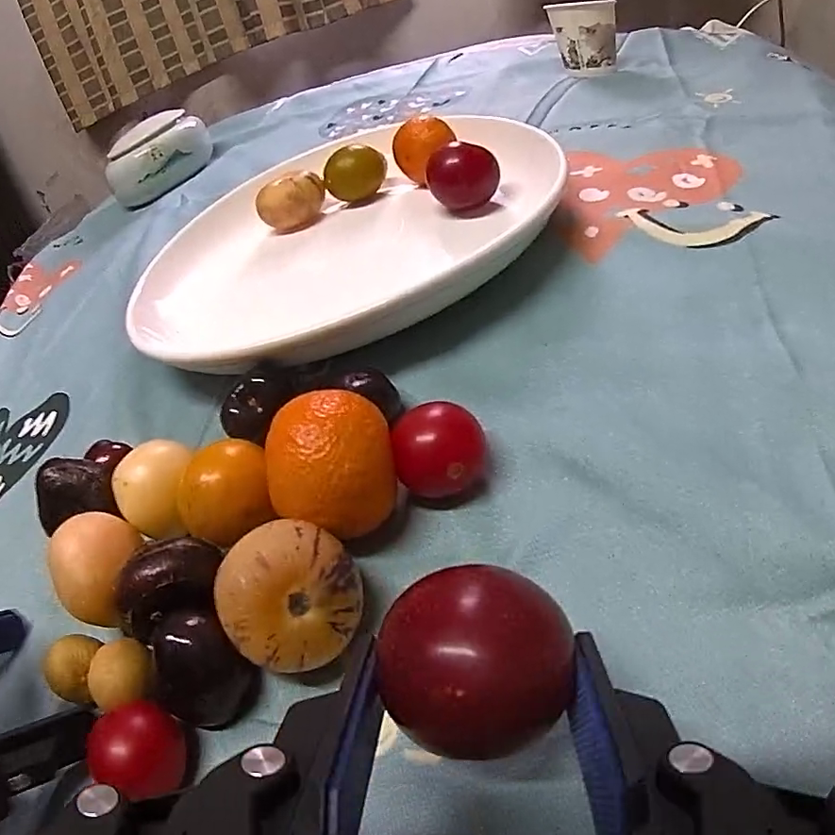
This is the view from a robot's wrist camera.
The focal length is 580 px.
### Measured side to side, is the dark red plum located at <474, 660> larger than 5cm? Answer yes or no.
no

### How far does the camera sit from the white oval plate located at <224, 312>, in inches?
11.3in

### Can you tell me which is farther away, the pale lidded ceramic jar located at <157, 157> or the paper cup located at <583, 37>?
the pale lidded ceramic jar

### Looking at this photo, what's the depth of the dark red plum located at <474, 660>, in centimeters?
9.7cm

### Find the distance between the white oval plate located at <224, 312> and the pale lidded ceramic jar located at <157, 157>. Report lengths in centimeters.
40.4cm

